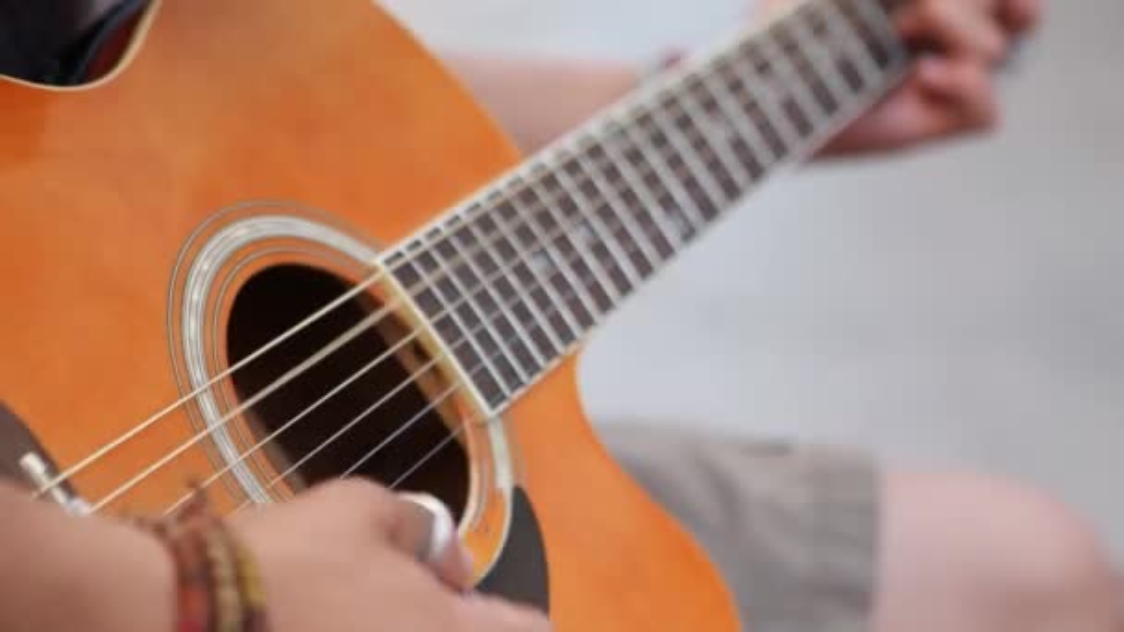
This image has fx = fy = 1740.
Comparing the fret wire near (470, 305) with pixel (206, 461), the object at greater depth is the fret wire near (470, 305).
From the lens, pixel (625, 165) is about 612 millimeters away.
The image puts the guitar soundhole at a depth of 513 millimeters.
The fret near (490, 302) appears at a camera distance of 546 millimeters.
In this image, the depth of pixel (185, 226) is roughly 495 millimeters.
From the viewpoint of this photo, pixel (252, 316) is 508 millimeters away.
The 3D distance between the guitar soundhole near (350, 400) and the fret wire near (470, 305) comes to 52 millimeters.
